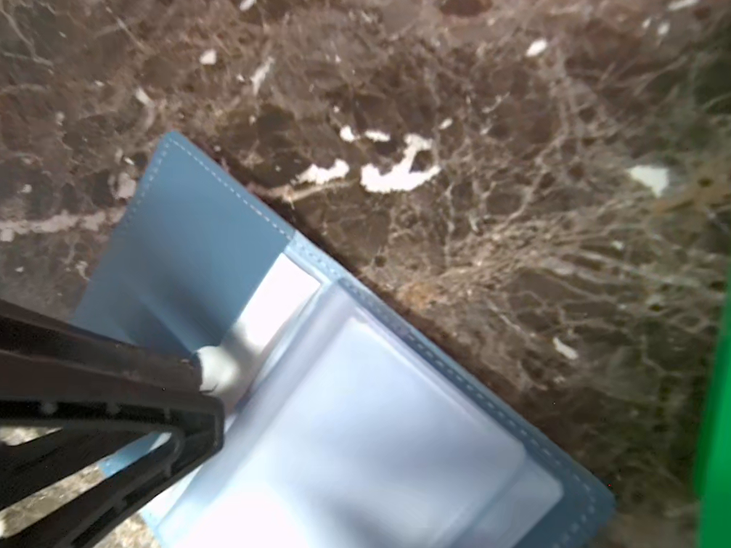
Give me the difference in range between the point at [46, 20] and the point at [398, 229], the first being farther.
0.054 m
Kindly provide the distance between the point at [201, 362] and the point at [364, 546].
0.070 m
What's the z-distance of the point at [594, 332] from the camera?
0.129 m
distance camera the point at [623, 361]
0.126 m
